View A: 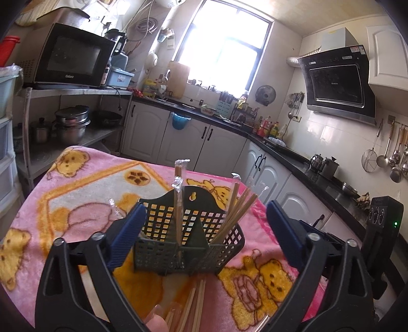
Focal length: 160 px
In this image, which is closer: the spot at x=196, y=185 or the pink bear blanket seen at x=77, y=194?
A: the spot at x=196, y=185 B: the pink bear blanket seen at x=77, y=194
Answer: B
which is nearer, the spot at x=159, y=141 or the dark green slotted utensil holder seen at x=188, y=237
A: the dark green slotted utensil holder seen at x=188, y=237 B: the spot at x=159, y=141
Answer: A
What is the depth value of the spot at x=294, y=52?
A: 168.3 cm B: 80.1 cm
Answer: A
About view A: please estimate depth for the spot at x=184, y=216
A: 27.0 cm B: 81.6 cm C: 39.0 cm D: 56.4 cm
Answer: A
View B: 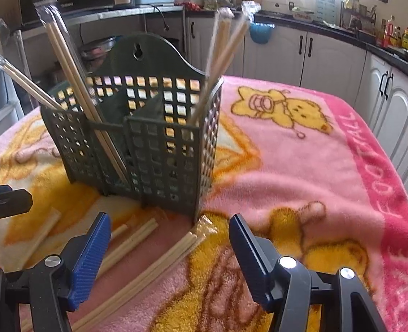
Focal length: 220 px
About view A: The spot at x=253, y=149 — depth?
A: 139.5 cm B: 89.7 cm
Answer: A
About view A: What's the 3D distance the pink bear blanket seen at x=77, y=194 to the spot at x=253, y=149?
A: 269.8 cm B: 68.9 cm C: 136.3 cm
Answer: C
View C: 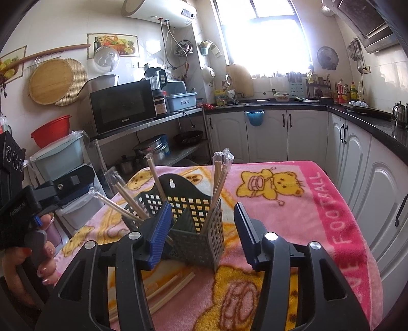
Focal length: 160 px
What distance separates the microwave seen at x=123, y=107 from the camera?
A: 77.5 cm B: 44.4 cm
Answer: A
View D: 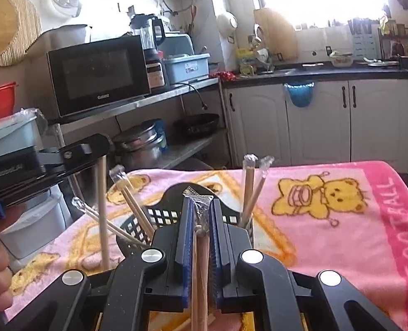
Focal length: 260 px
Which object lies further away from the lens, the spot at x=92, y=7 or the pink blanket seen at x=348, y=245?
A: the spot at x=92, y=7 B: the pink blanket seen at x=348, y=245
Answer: A
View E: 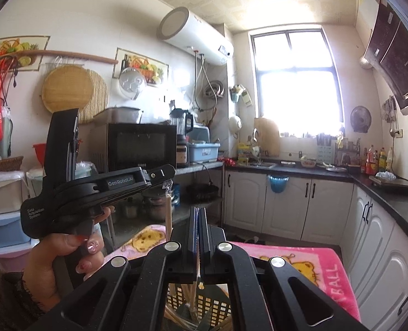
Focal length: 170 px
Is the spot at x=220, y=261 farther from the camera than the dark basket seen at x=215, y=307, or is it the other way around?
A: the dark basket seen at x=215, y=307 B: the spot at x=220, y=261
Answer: A
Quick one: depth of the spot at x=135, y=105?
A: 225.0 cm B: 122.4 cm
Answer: B
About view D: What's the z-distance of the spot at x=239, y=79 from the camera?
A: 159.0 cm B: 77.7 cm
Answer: A
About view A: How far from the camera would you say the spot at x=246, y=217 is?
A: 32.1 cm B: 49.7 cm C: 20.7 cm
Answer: B
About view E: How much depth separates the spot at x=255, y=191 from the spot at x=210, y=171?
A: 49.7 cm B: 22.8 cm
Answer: B
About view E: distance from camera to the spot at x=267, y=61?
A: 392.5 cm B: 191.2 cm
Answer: B
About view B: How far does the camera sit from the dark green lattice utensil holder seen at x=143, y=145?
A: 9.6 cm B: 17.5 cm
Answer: B
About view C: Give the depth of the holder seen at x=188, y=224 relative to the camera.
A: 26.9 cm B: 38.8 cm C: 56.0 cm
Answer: A
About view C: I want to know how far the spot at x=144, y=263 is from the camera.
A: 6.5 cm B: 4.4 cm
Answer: A
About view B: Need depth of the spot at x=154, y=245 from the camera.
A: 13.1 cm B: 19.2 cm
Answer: B
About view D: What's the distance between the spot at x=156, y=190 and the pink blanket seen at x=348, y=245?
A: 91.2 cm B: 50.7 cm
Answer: B
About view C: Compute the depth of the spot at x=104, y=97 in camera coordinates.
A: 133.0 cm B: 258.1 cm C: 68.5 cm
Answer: C
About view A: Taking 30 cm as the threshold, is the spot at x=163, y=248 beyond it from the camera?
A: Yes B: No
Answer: B
